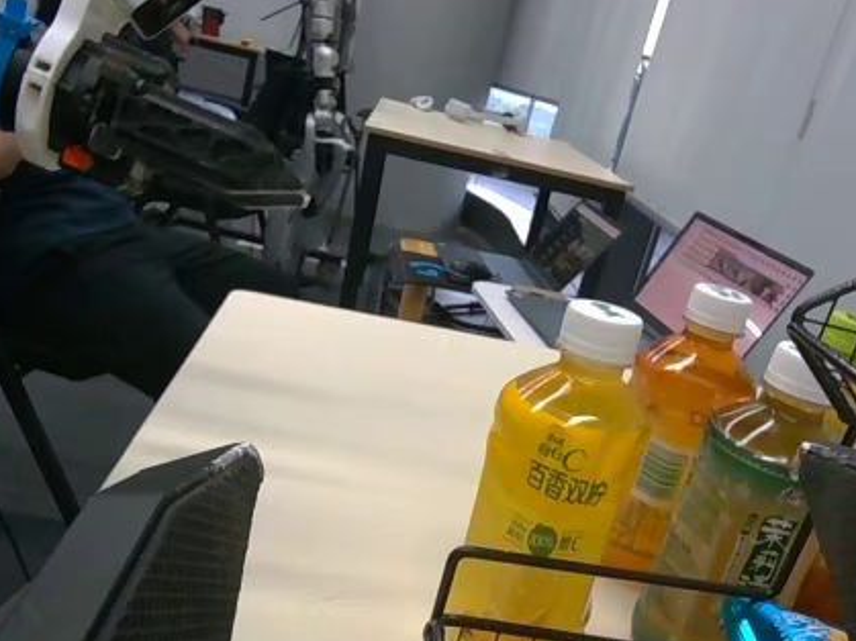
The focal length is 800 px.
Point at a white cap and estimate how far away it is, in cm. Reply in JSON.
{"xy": [603, 333], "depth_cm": 30.5}
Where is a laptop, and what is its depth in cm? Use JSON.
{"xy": [707, 252], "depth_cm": 138.7}
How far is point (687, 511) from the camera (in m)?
0.35
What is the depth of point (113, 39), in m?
0.37
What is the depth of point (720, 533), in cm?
33.5
